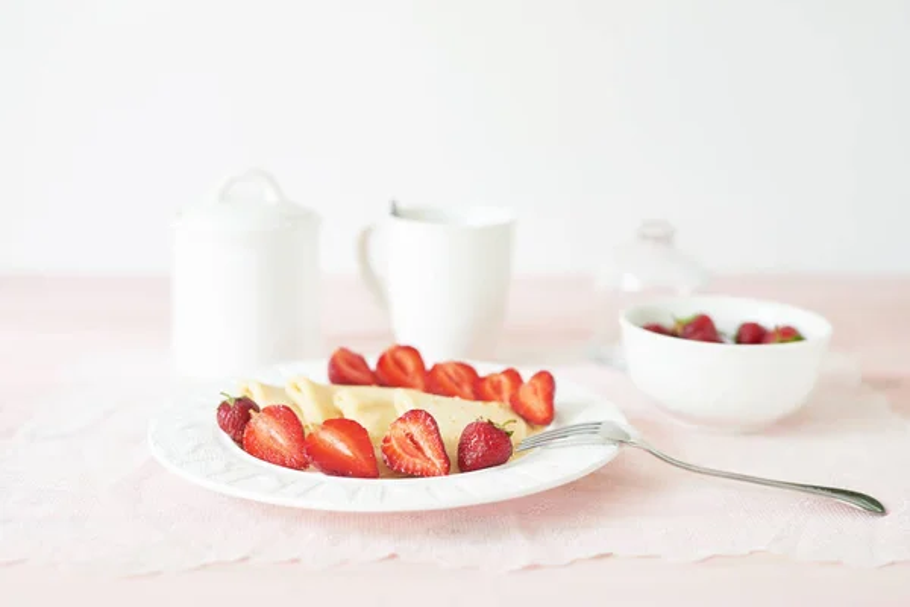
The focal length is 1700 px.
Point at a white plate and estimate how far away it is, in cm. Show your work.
Position in the image: (322, 492)
Edges: (153, 451), (608, 460)
Apparent size = √((608 - 153)² + (460 - 451)²) = 455 px
True size ≈ 24.7 cm
Depth = focal length × true size / apparent size = 1700 × 24.7 / 455 = 92.3 cm
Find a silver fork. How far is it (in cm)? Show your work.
Position in the image: (628, 440)
Edges: (522, 440), (886, 510)
Apparent size = √((886 - 522)² + (510 - 440)²) = 371 px
True size ≈ 21.0 cm
Depth = focal length × true size / apparent size = 1700 × 21.0 / 371 = 96.2 cm
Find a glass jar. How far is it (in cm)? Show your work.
Position in the image: (639, 283)
Edges: (592, 357), (674, 229)
Apparent size = √((674 - 592)² + (357 - 229)²) = 152 px
True size ≈ 10.8 cm
Depth = focal length × true size / apparent size = 1700 × 10.8 / 152 = 120.8 cm
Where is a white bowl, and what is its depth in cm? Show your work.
Position in the image: (724, 364)
Edges: (624, 354), (819, 369)
Apparent size = √((819 - 624)² + (369 - 354)²) = 196 px
True size ≈ 11.9 cm
Depth = focal length × true size / apparent size = 1700 × 11.9 / 196 = 103.2 cm
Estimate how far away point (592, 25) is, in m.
1.516
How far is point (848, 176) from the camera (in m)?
1.590
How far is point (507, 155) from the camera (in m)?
1.542
